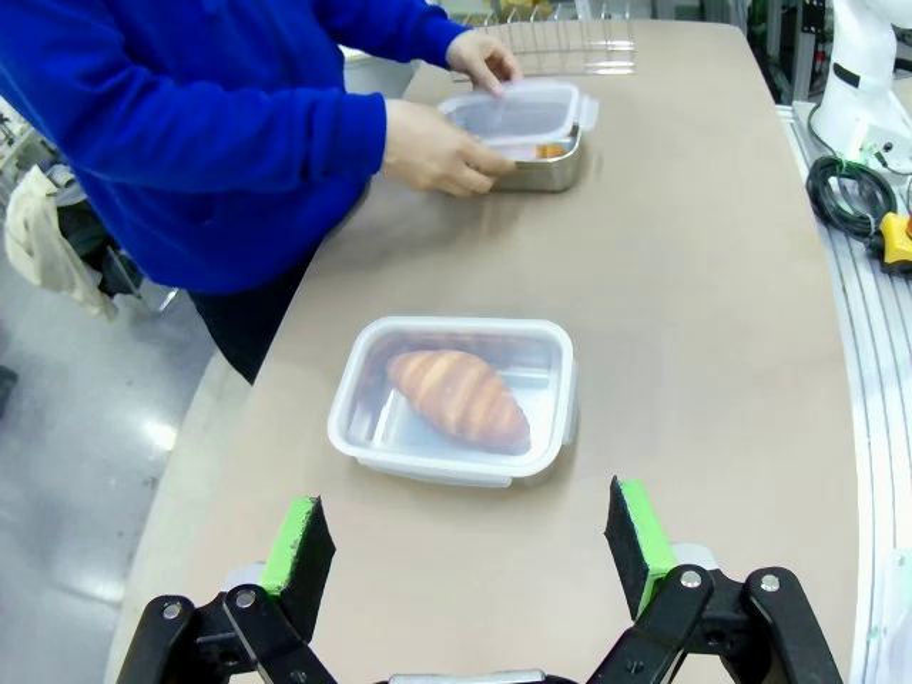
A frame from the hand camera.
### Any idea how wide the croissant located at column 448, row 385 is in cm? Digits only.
6.8

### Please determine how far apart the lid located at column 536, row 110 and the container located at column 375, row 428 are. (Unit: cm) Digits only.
44.2

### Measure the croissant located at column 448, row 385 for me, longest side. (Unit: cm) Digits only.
12.9

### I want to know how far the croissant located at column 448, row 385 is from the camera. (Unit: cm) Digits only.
42.2

